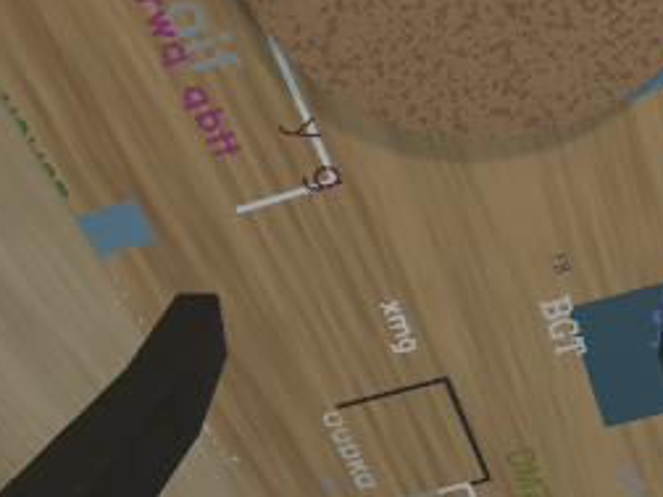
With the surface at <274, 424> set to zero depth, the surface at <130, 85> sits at -4.7 centimeters.
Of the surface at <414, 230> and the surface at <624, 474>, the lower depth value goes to the surface at <414, 230>.
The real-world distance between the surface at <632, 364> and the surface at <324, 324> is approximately 7.8 centimeters.
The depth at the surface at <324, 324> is 21.5 centimeters.
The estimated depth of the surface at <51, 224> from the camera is 20.9 centimeters.
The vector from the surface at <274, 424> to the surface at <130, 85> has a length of 9.8 centimeters.
